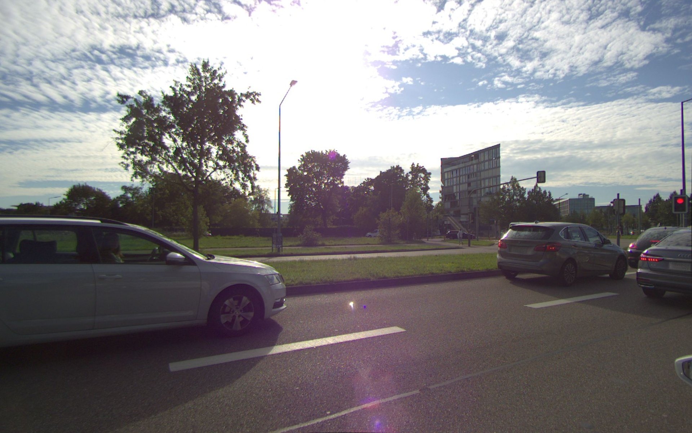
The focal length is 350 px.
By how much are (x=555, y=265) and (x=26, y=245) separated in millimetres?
9956

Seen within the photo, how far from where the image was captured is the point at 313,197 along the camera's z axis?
7819cm

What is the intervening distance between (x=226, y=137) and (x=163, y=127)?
3212 millimetres

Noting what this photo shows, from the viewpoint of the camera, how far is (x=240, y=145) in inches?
807

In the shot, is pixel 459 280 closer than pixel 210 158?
Yes

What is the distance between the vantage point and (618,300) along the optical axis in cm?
708

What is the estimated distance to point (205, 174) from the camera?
21113 millimetres

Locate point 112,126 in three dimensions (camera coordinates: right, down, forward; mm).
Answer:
(-12829, -4814, 19304)

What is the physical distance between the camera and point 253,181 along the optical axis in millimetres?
21928

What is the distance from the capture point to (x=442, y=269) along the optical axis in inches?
390

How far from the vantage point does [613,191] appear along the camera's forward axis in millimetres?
22368

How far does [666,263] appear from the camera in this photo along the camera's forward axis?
679 cm

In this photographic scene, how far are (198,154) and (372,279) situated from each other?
1603 cm

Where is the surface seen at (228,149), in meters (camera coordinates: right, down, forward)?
(-7.27, -4.03, 21.44)

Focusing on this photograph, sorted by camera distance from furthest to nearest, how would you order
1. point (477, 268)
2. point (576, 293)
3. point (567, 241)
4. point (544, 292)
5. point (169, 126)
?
point (169, 126) → point (477, 268) → point (567, 241) → point (544, 292) → point (576, 293)

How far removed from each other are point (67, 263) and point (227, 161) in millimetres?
19846

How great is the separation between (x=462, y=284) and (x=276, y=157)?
17504 mm

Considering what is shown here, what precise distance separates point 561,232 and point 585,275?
2.30m

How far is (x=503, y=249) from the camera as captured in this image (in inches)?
379

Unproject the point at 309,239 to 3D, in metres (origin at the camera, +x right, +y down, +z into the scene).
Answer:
(-3.46, 1.68, 31.38)

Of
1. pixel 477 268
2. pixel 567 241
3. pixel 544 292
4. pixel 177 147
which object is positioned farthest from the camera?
pixel 177 147

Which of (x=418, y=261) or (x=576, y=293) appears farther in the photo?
(x=418, y=261)

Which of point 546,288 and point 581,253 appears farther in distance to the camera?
point 581,253
